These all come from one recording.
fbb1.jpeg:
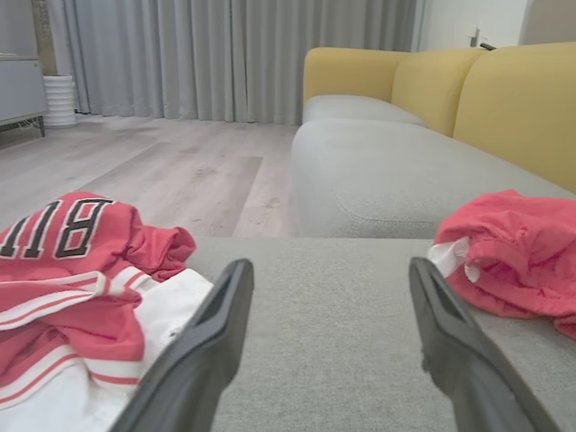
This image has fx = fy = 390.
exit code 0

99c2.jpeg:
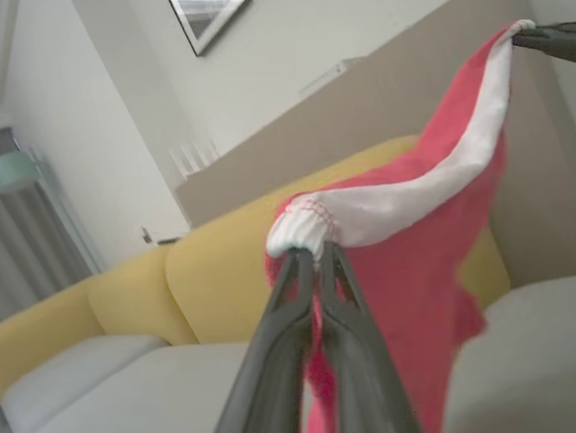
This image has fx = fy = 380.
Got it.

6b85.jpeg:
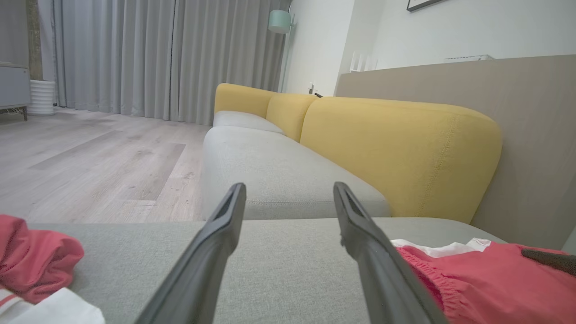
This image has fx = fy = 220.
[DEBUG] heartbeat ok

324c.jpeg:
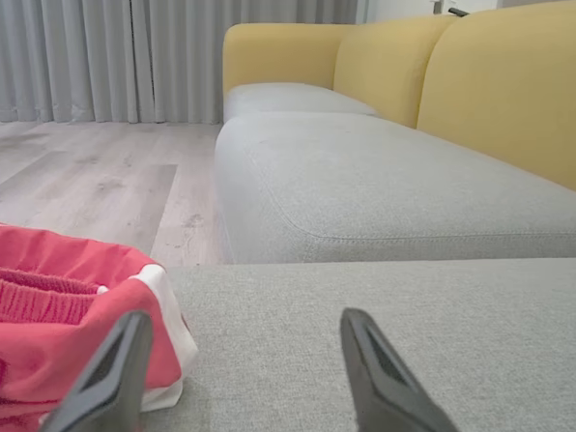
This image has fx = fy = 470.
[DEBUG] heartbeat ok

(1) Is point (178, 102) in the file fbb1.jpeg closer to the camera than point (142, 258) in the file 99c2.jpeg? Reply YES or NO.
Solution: NO
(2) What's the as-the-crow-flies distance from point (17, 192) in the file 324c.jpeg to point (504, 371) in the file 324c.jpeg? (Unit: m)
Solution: 1.98 m
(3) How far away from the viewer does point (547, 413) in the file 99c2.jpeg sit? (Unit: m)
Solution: 0.35 m
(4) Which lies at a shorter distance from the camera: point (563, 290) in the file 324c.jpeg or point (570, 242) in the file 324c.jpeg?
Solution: point (563, 290) in the file 324c.jpeg
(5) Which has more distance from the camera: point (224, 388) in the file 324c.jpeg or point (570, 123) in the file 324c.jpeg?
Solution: point (570, 123) in the file 324c.jpeg
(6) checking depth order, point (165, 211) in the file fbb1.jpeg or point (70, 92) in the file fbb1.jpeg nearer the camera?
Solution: point (165, 211) in the file fbb1.jpeg
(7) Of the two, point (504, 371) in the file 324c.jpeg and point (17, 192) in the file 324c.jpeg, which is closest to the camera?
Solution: point (504, 371) in the file 324c.jpeg
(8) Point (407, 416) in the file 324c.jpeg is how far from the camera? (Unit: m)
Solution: 0.08 m
